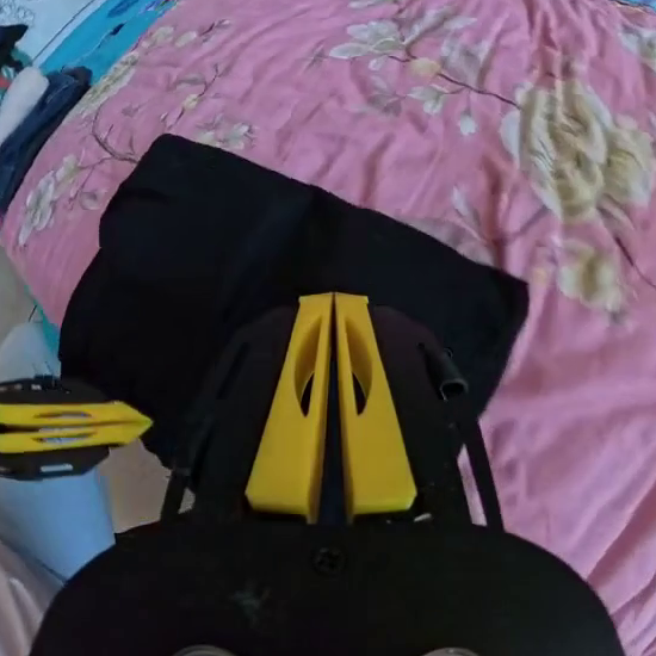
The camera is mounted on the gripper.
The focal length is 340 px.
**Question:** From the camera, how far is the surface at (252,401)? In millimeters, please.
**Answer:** approximately 80 mm

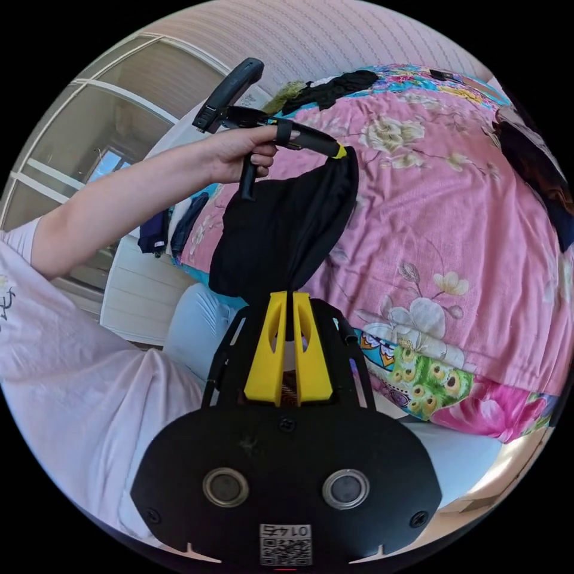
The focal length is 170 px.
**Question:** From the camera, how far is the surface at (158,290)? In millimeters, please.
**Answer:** approximately 1300 mm

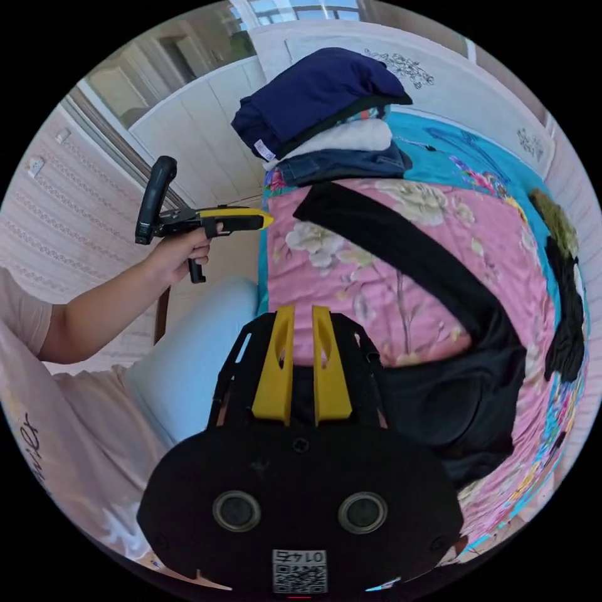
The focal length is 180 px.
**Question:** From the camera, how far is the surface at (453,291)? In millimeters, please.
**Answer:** approximately 267 mm

